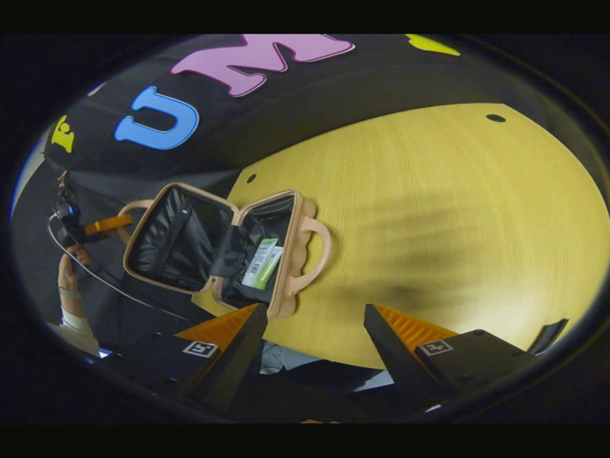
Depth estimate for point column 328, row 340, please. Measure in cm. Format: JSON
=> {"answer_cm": 27.3}
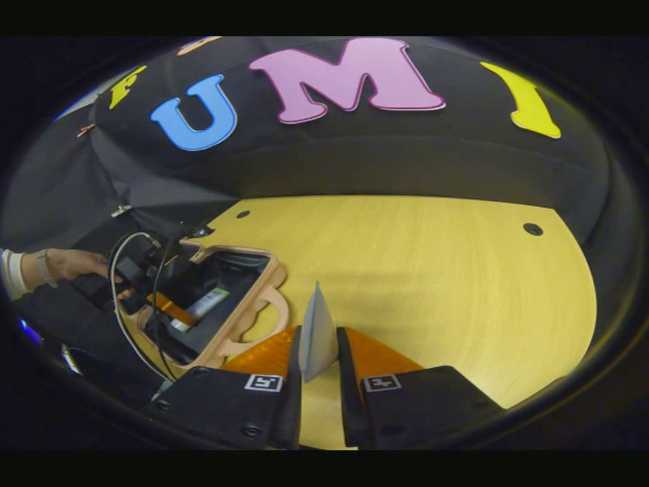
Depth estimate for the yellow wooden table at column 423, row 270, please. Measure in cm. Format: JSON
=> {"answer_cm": 33.6}
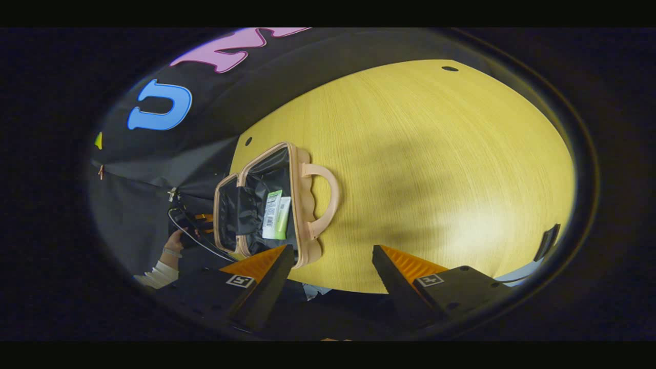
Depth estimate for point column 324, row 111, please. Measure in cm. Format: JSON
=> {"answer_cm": 37.5}
